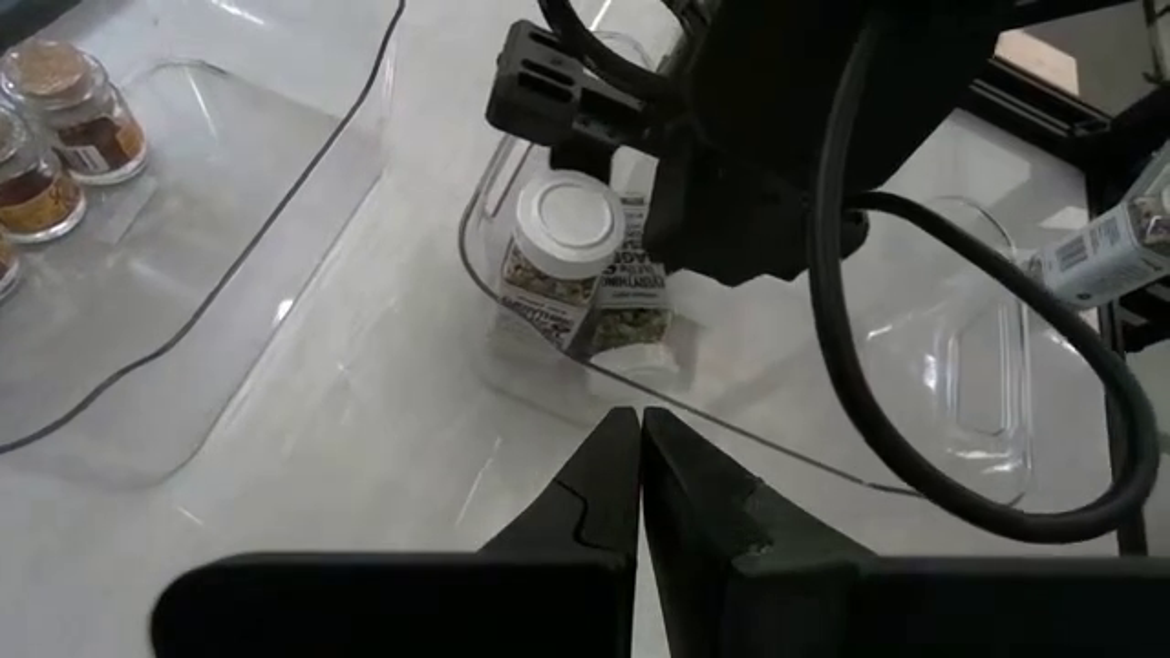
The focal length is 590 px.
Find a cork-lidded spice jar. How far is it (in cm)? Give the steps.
Pixel: (55, 81)
Edges: (46, 134), (110, 82)
Span in pixels = √((110 − 46)² + (134 − 82)²) = 82 px
Actual span ≈ 3.6 cm
Depth = focal length × actual span ÷ span in pixels = 590 × 3.6 ÷ 82 = 25.9 cm
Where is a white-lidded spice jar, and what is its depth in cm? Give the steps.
Pixel: (571, 218)
Edges: (524, 316), (590, 178)
Span in pixels = √((590 − 524)² + (316 − 178)²) = 153 px
Actual span ≈ 6.5 cm
Depth = focal length × actual span ÷ span in pixels = 590 × 6.5 ÷ 153 = 25.1 cm
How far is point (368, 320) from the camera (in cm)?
31.4
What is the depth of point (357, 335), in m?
0.31
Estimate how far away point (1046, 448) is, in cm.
39.3
